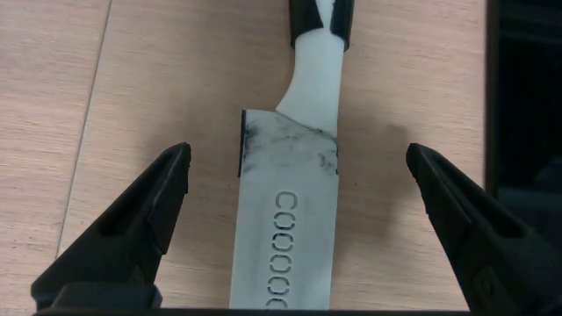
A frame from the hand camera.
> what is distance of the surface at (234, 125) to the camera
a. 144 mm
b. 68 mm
a.
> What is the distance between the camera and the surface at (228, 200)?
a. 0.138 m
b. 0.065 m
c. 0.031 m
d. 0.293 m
a.
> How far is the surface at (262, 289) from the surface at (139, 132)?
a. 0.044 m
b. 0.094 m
b.
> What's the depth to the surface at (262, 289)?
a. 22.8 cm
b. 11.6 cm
b.
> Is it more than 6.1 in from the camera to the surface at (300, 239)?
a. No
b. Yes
a.
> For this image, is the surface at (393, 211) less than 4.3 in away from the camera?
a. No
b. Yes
a.
